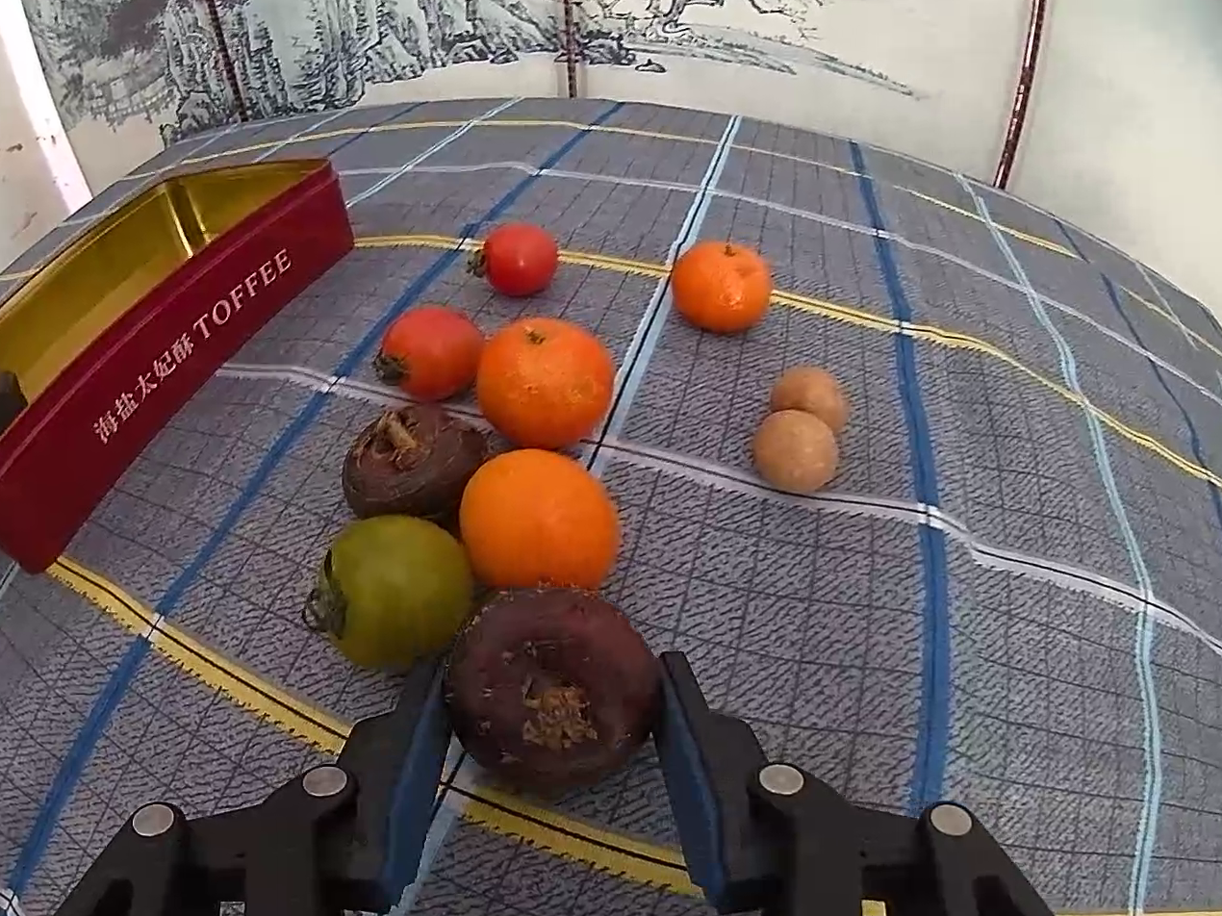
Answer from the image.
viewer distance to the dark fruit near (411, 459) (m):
0.150
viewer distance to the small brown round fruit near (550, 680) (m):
0.102
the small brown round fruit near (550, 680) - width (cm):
3.9
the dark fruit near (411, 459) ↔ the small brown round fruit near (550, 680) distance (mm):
74
